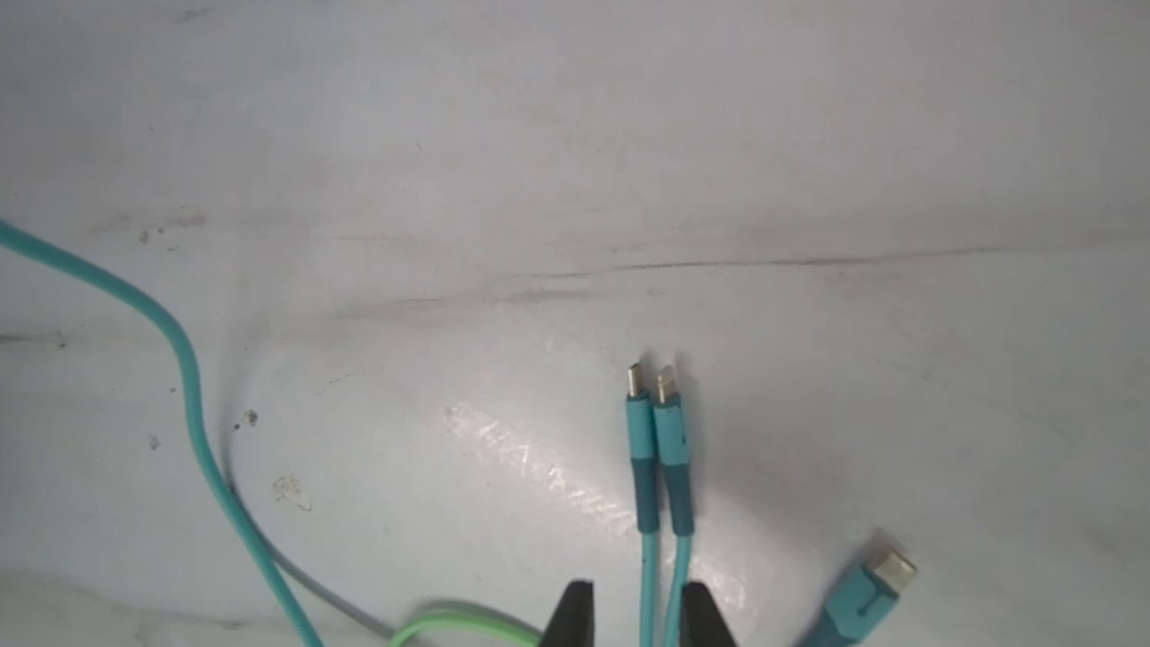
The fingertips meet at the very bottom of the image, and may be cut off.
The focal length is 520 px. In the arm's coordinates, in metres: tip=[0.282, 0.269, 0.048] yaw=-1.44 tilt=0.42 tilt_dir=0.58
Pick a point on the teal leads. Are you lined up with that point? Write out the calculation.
Teal leads: at (671, 434)
Going straight down, the gripper lands at: (665, 532)
Error right in the picture ≈ 0.002 m
Error up in the picture ≈ 0.025 m
Picture right, in the arm's axes = (cos(yaw), sin(yaw)) = (cos(-1.44), sin(-1.44)) = (0.130, -0.991)
Picture up, in the arm's axes = (-sin(yaw), cos(yaw)) = (0.991, 0.130)
Move = error right × picture right + error up × picture up = 0.002 × (0.130, -0.991) + 0.025 × (0.991, 0.130) = (0.025, 0.001) m
Target = tip + move = (0.282, 0.269) + (0.025, 0.001) = (0.307, 0.270) m
Length of the move = √(0.025² + 0.001²) = 0.025 m
Lined up (within 0.02 m)? 0.025 ≥ 0.02, so no
